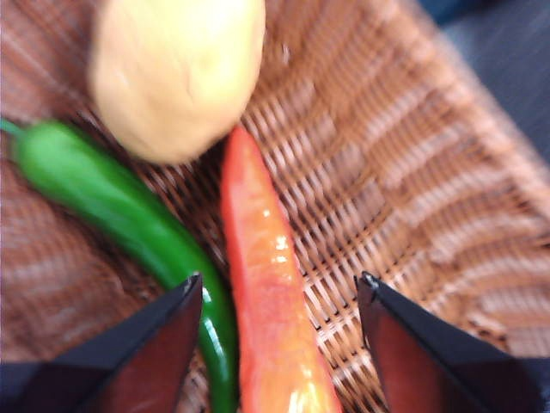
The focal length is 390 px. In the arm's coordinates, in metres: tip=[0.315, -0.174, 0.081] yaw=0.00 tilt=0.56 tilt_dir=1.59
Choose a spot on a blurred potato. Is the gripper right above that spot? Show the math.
Blurred potato: pixel (176, 73)
Going straight down, the gripper lands at: (282, 286)
Offset right in the picture: about -0.039 m
Offset up in the picture: about 0.079 m
Picture right, in the arm's axes = (cos(yaw), sin(yaw)) = (cos(0.00), sin(0.00)) = (1.000, 0.000)
Picture up, in the arm's axes = (-sin(yaw), cos(yaw)) = (0.000, 1.000)
Move = offset right * picture right + offset up * picture up = -0.039 * (1.000, 0.000) + 0.079 * (0.000, 1.000) = (-0.039, 0.079) m
New position = tip + move = (0.315, -0.174) + (-0.039, 0.079) = (0.276, -0.095) m
Length of the move = sqrt((-0.039)^2 + 0.079^2) = 0.088 m
Lined up (within 0.02 m)? 0.088 >= 0.02, so no
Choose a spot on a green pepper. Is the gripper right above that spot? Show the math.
Green pepper: pixel (113, 207)
Going straight down, the gripper lands at: (282, 286)
Offset right in the picture: about -0.070 m
Offset up in the picture: about 0.032 m
Picture right, in the arm's axes = (cos(yaw), sin(yaw)) = (cos(0.00), sin(0.00)) = (1.000, 0.000)
Picture up, in the arm's axes = (-sin(yaw), cos(yaw)) = (0.000, 1.000)
Move = offset right * picture right + offset up * picture up = -0.070 * (1.000, 0.000) + 0.032 * (0.000, 1.000) = (-0.070, 0.032) m
New position = tip + move = (0.315, -0.174) + (-0.070, 0.032) = (0.245, -0.142) m
Length of the move = sqrt((-0.070)^2 + 0.032^2) = 0.077 m
Lined up (within 0.02 m)? 0.077 >= 0.02, so no
